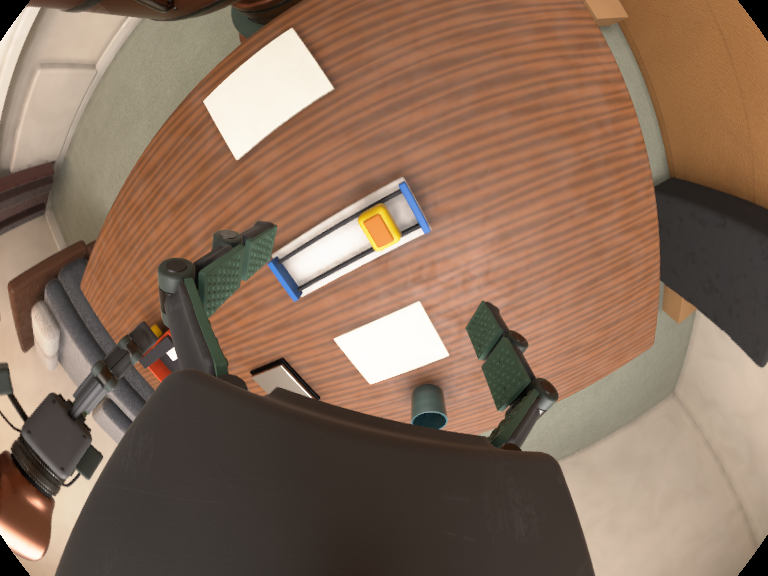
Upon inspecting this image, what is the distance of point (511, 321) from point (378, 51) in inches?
18.77

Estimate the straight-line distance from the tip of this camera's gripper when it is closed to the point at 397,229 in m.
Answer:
0.19

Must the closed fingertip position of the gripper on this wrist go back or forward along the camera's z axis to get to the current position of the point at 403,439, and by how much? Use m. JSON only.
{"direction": "back", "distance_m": 0.124}

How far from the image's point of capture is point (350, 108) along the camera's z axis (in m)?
0.32

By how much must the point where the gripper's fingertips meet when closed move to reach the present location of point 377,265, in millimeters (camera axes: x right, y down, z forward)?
(-6, -29, 247)

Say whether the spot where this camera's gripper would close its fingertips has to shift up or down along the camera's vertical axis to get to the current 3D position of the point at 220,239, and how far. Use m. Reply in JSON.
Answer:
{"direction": "up", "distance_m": 0.018}

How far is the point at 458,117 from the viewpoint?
312mm

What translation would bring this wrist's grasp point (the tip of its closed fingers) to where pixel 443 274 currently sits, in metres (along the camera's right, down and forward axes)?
(0.095, -0.016, 0.247)

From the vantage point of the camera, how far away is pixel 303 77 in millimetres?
288

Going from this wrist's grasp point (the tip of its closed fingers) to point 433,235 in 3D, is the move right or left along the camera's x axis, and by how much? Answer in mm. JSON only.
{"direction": "right", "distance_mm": 76}

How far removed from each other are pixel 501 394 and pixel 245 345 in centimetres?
52.6

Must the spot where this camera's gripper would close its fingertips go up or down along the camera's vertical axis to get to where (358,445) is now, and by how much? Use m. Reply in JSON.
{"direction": "down", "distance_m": 0.031}

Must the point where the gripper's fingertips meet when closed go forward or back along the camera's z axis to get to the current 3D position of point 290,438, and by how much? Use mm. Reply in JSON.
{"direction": "back", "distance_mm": 133}

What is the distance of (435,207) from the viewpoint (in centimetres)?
37.2

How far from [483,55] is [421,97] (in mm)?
115

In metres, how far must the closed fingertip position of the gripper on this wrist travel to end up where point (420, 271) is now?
0.26

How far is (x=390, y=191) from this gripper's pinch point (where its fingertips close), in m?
0.23

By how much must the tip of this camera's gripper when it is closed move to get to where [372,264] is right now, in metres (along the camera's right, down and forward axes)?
(-0.014, -0.031, 0.247)

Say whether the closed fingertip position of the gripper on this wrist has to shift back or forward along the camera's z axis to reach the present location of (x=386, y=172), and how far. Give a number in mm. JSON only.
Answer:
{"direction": "forward", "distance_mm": 184}

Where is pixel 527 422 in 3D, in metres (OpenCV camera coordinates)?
(0.058, 0.054, 0.091)
